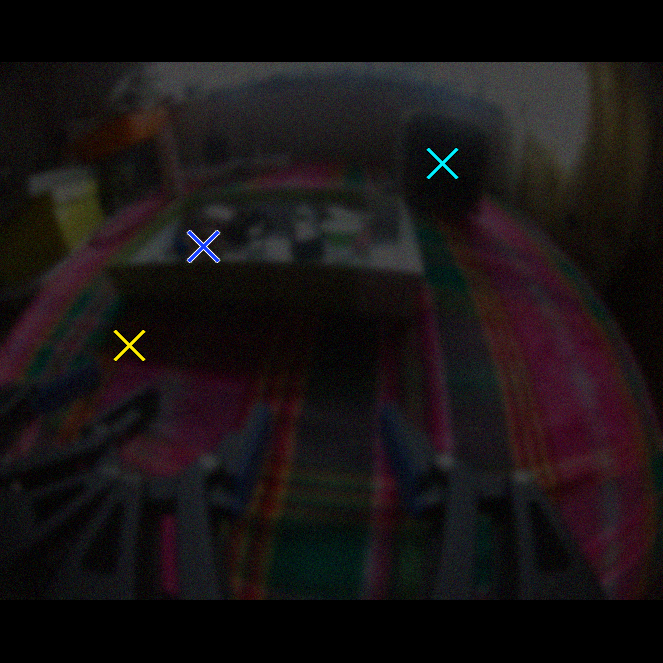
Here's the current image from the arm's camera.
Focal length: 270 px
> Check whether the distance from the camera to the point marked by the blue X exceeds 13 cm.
yes
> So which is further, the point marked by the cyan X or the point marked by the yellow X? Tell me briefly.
The farther one is the point marked by the cyan X.
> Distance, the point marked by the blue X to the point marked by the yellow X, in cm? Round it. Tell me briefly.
approx 10 cm
